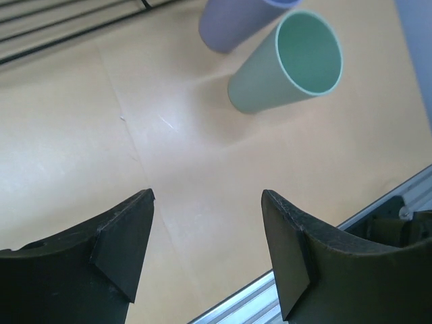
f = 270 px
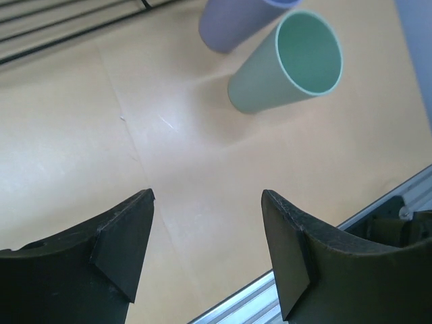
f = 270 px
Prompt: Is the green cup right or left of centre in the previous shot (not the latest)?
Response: right

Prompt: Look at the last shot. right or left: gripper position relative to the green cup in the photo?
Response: left

